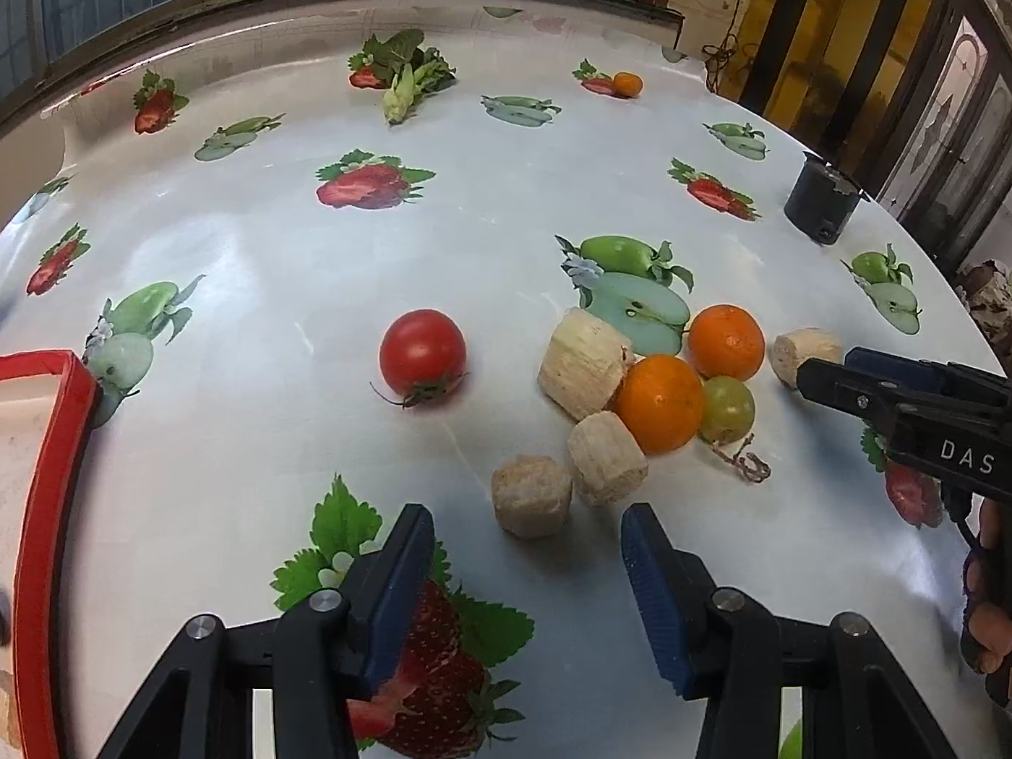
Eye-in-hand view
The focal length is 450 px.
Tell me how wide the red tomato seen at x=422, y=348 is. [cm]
About 3.0 centimetres.
